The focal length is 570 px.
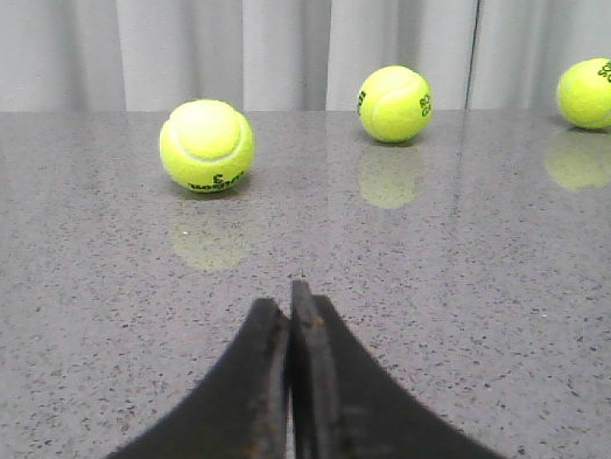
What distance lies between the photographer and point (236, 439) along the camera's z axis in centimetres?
6.8

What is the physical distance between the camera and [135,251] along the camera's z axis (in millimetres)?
334

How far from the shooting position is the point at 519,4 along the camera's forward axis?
0.604m

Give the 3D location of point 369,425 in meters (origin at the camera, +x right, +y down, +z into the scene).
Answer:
(0.008, 0.024, 0.073)

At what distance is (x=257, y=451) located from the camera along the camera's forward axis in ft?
0.215

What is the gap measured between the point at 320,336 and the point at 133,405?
14.7 cm

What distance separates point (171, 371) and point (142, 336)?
0.099ft

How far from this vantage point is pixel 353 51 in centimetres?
61.9

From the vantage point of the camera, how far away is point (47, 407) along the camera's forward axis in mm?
220

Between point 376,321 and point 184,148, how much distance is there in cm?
18.8

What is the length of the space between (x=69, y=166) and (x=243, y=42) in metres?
0.251

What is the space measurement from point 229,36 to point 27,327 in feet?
1.446

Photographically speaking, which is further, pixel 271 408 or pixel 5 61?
pixel 5 61

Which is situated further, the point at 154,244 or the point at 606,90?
the point at 606,90

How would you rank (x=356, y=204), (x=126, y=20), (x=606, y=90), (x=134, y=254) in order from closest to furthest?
(x=134, y=254) → (x=356, y=204) → (x=606, y=90) → (x=126, y=20)

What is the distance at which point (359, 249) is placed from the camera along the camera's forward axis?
0.337 metres

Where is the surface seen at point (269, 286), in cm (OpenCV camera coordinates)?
(-1.9, 3.0, 29.9)

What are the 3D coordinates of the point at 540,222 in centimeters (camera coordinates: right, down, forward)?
(15.0, -0.5, 37.2)

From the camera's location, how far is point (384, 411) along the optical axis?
0.252ft

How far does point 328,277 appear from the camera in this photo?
0.307 m

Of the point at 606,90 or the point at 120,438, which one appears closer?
the point at 120,438

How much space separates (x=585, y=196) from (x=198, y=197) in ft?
0.896

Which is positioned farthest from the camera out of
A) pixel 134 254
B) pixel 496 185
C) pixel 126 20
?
pixel 126 20
